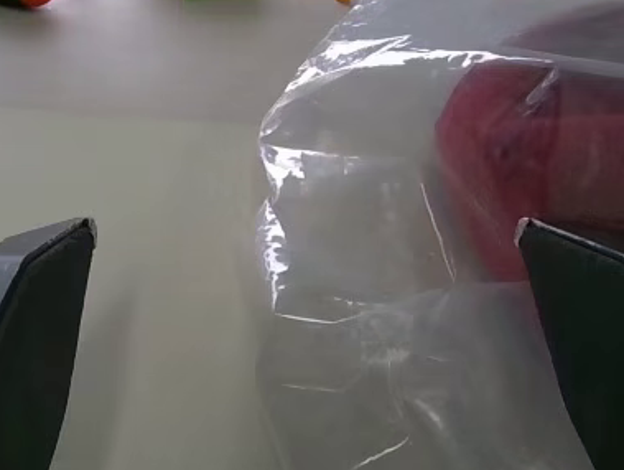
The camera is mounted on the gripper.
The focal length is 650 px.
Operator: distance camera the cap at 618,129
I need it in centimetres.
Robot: Approximately 10.9 centimetres
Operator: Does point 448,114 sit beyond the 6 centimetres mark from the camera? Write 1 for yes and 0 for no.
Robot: 1
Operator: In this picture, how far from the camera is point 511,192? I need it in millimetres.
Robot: Approximately 123 millimetres
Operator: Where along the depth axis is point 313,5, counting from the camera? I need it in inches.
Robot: Approximately 14.0 inches
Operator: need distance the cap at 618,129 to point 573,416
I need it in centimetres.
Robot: Approximately 4.8 centimetres
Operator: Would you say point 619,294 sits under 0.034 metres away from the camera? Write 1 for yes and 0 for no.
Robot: 0
